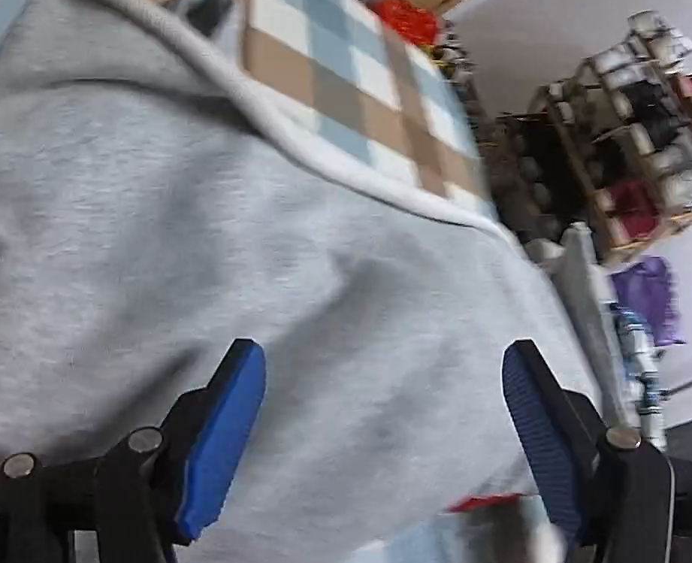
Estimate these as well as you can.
I want to know how far pixel (581, 182) is from the camera. In feet, please. Round it. Answer in JSON.
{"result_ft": 4}
How far does the camera sit from pixel (488, 101)? In feet, please. Round it. Answer in JSON.
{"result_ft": 6}
Distance between pixel (488, 101) and pixel (599, 301) please
In feet, please. Round it. Answer in JSON.
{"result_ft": 5}
Between pixel (207, 451) and pixel (599, 301), which is nearer the lens? Answer in JSON.
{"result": "pixel (207, 451)"}
Which one is more in the foreground, pixel (190, 465) or pixel (512, 10)? Answer in JSON.
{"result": "pixel (190, 465)"}
If I'm looking through this camera, how far away is pixel (640, 250)? In feet, please. Round it. Answer in JSON.
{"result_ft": 4}
